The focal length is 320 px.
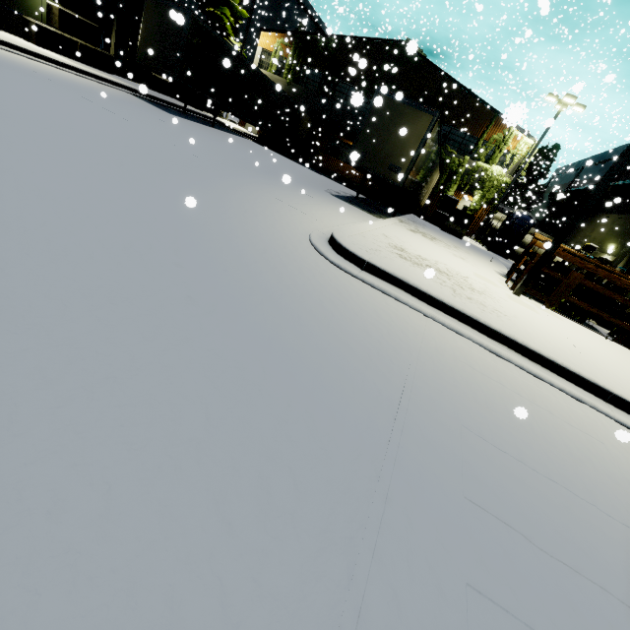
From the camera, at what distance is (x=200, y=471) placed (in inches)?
64.7

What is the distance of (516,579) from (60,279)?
12.0 ft

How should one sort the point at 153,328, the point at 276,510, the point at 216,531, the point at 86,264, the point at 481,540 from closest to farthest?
the point at 216,531 → the point at 276,510 → the point at 481,540 → the point at 153,328 → the point at 86,264

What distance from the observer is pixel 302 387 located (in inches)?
98.0

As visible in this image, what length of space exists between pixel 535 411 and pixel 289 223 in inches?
209

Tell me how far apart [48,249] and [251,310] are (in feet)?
5.86

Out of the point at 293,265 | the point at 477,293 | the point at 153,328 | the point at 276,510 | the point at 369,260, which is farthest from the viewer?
the point at 477,293

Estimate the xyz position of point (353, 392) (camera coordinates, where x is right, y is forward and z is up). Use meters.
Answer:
(0.33, 2.70, -0.66)

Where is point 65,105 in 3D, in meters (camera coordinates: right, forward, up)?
(-6.15, 7.76, 5.15)

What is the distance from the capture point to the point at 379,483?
2016 mm

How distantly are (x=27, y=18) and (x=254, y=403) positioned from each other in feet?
76.0

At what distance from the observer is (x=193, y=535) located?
1.40m

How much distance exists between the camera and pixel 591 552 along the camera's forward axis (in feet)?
7.28

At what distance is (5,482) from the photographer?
1291mm

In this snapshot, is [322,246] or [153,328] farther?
[322,246]

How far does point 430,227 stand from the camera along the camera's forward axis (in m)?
16.4

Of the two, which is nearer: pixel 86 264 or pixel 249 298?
pixel 86 264

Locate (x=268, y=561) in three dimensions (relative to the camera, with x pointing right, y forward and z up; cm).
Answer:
(-21, 143, -112)

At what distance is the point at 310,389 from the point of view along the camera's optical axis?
8.23ft

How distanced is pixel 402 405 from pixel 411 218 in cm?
1590

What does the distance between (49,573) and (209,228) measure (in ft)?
13.5

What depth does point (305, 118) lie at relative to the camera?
86.9ft

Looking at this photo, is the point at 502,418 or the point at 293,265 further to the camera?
the point at 293,265
